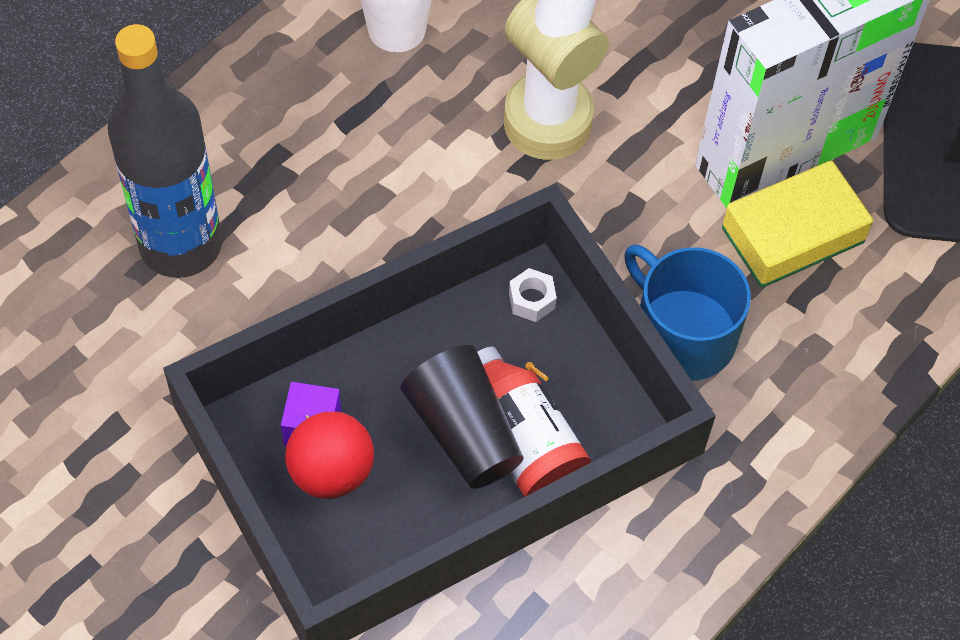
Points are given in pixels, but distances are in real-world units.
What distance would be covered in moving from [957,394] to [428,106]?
1006 mm

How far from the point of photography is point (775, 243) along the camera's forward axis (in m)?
1.66

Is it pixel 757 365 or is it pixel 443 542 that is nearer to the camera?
pixel 443 542

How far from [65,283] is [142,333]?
3.48 inches

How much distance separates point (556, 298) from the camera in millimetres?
1669

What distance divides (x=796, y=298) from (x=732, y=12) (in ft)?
1.06

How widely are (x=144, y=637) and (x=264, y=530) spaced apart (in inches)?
5.52

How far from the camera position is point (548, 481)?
5.050 feet

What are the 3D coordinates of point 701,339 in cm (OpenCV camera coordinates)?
(18.7, 1.6, 157.0)

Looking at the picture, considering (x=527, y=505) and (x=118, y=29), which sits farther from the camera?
(x=118, y=29)

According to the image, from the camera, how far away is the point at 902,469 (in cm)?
239.4

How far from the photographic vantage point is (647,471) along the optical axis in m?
1.56

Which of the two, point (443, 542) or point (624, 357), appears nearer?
point (443, 542)

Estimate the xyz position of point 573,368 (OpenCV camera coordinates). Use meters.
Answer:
(0.082, 0.043, 1.635)

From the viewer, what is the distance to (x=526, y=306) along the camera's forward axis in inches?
64.59

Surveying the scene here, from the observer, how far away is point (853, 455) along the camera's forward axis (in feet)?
5.27

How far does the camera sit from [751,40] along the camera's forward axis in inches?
60.64
